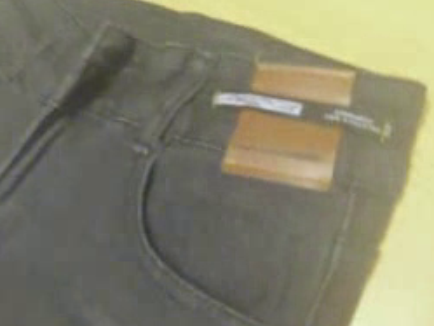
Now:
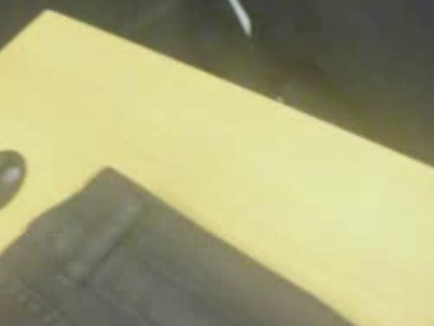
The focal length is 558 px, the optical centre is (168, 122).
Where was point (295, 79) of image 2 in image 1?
out of view
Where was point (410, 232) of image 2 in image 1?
out of view
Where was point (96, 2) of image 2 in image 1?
out of view
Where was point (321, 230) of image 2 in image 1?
out of view
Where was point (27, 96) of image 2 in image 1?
out of view
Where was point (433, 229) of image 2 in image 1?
out of view
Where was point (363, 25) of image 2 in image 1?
out of view
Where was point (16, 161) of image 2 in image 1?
out of view
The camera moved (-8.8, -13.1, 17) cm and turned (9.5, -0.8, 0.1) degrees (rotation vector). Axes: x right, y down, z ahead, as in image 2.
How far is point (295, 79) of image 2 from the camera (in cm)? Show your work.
In image 1: out of view, so can't triangulate
Depth by eye ≈ 68.6 cm
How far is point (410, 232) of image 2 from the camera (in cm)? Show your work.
In image 1: out of view, so can't triangulate
Depth by eye ≈ 21.4 cm
